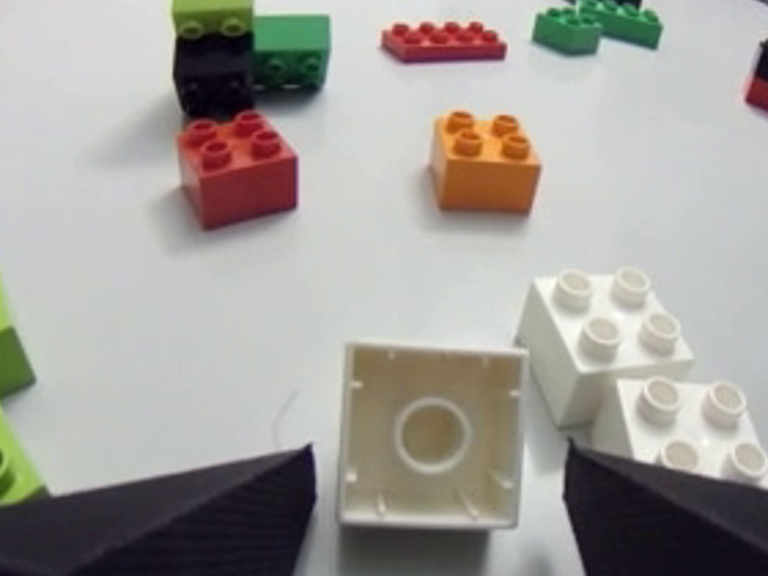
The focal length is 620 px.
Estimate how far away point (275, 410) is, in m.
0.133
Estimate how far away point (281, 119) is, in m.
0.241
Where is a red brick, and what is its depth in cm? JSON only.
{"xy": [237, 165], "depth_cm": 17.2}
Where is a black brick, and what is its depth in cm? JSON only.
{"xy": [215, 78], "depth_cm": 21.4}
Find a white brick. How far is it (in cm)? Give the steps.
Position in the image: (429, 434)
Endpoints: (345, 433), (520, 440)
Size in pixels = √((520 - 345)² + (440 - 433)²) = 175 px
Actual size ≈ 3.1 cm
Distance from the camera = focal length · actual size / size in pixels = 620 · 3.1 / 175 = 11.0 cm
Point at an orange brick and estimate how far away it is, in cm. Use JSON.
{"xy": [486, 157], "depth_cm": 19.4}
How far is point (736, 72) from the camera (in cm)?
41.2
